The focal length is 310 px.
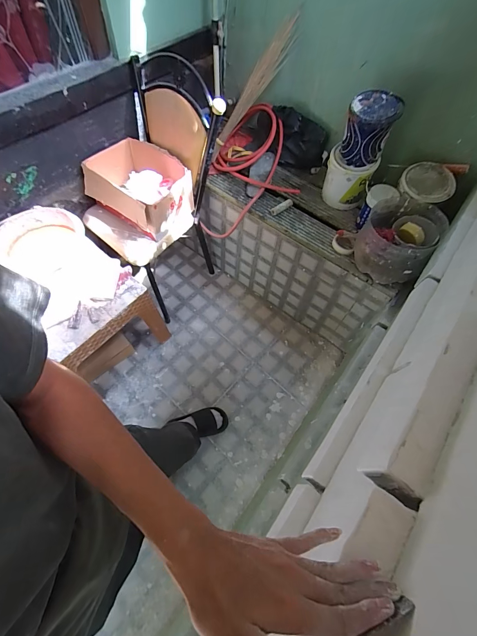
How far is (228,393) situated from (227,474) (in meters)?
0.335

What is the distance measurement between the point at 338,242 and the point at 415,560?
1.034 meters

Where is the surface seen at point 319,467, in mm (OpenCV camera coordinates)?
(158, 289, 595)

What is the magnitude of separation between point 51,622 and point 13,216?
43.68 inches

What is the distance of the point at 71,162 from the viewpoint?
1078 millimetres

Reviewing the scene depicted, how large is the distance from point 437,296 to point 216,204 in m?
0.936

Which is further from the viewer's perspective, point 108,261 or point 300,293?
point 300,293

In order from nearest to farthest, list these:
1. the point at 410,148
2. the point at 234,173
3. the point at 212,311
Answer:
the point at 410,148
the point at 234,173
the point at 212,311

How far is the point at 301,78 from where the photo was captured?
3.652 feet

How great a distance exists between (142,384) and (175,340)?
260mm

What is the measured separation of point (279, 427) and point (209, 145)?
1.160 metres

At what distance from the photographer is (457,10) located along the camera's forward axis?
2.674 feet

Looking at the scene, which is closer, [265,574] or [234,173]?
[265,574]

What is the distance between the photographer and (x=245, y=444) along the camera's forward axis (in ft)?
4.338

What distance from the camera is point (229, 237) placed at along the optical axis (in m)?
1.446

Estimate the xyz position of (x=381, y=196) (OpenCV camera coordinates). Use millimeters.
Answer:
(505, -429, 1081)

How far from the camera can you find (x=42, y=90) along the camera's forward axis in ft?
2.898

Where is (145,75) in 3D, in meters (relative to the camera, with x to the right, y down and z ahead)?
(-0.317, -0.830, 1.040)

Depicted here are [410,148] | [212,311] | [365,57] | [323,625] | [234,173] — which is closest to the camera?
[323,625]

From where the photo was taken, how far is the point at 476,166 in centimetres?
100.1

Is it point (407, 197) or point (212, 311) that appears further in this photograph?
point (212, 311)

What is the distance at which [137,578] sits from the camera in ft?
3.683

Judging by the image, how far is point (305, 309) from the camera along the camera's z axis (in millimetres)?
1467
